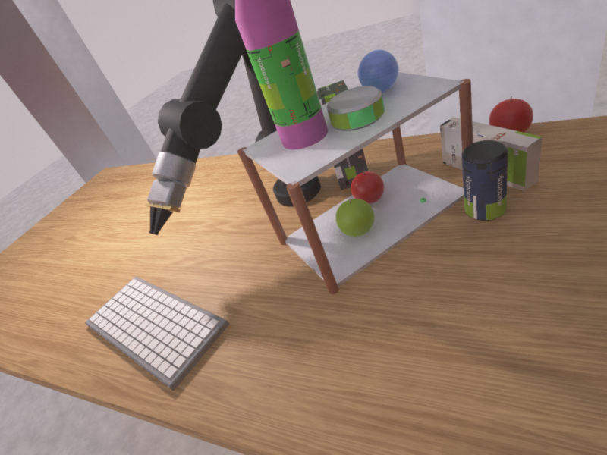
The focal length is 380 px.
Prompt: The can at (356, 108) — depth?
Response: About 540 mm from the camera.

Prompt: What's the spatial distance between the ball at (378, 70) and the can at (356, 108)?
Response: My estimate is 104 mm.

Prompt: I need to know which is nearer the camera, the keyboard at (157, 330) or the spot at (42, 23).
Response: Going with the keyboard at (157, 330).

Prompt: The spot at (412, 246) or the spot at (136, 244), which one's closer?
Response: The spot at (412, 246) is closer to the camera.

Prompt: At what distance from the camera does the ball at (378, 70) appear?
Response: Looks like 594 mm.

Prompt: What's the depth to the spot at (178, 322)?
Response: Roughly 659 mm from the viewpoint.

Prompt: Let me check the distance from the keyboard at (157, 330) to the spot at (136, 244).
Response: Roughly 352 mm.

